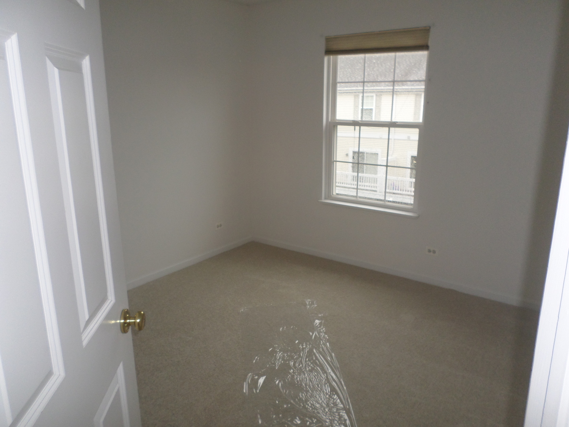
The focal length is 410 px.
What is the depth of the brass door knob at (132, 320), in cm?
114.9
